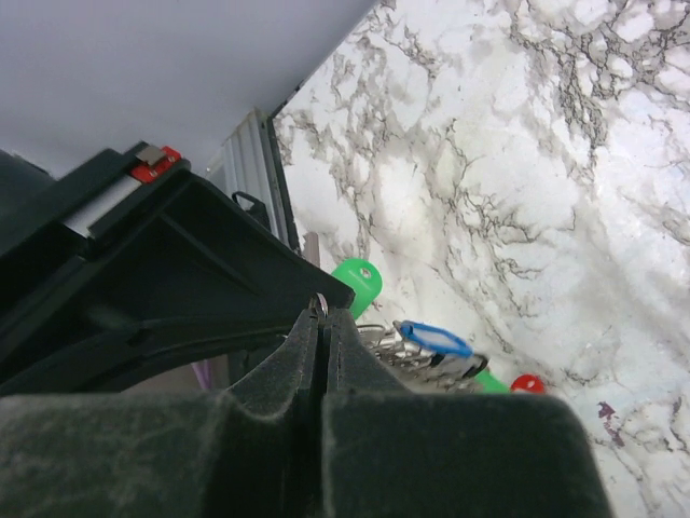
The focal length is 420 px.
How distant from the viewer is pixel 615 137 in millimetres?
288

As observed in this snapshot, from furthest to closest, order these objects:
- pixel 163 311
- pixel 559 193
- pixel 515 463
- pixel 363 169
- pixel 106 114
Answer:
pixel 106 114 → pixel 363 169 → pixel 559 193 → pixel 163 311 → pixel 515 463

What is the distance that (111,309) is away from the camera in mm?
132

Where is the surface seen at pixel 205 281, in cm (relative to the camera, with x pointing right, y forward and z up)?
(-5.2, 15.4, -0.7)

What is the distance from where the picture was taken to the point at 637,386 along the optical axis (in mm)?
241

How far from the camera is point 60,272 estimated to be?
4.93 inches

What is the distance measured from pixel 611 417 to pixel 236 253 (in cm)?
23.5

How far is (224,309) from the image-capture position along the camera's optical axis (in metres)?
0.15

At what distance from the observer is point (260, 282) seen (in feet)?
0.53

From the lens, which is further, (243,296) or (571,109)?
(571,109)

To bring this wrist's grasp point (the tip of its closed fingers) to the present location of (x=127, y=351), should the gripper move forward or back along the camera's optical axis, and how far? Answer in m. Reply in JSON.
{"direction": "back", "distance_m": 0.018}

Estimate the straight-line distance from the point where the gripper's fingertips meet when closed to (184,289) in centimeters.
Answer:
5.3

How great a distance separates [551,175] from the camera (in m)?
0.31

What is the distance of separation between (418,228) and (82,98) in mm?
538

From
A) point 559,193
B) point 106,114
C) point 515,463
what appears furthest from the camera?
point 106,114

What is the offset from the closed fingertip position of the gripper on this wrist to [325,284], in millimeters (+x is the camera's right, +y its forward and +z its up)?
(-4, 24, 10)

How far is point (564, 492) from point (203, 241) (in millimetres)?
153

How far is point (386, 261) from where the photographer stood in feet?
1.31

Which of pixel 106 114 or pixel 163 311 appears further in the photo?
pixel 106 114

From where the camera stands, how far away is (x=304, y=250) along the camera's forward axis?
48.0 centimetres

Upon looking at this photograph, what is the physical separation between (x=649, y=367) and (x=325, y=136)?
41.3cm

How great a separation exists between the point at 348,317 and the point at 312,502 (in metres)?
0.06

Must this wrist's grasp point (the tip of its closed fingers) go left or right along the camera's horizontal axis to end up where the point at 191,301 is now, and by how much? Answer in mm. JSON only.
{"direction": "left", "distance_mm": 49}

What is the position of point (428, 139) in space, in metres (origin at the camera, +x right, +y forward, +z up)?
(0.077, 0.407, 0.118)

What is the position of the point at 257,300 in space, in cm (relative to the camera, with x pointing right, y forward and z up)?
(-3.4, 15.8, -1.4)

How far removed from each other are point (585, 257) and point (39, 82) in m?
0.69

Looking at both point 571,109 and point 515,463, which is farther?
point 571,109
